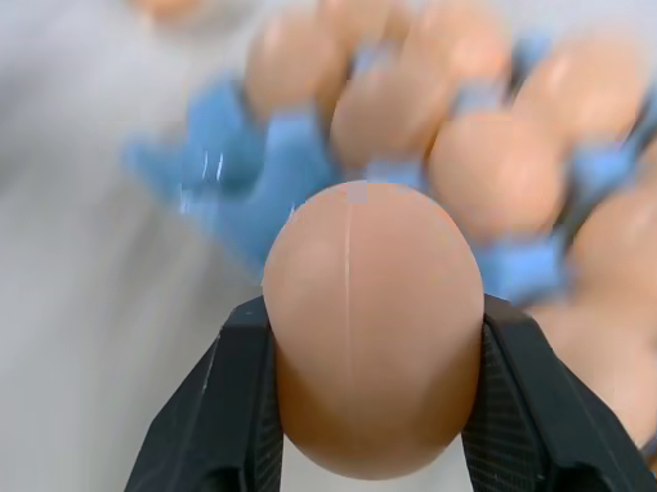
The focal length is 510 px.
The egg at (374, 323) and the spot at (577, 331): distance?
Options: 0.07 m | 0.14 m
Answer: 0.07 m
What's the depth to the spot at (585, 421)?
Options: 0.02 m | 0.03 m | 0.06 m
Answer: 0.06 m
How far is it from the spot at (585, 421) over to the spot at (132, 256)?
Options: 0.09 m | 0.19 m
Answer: 0.19 m
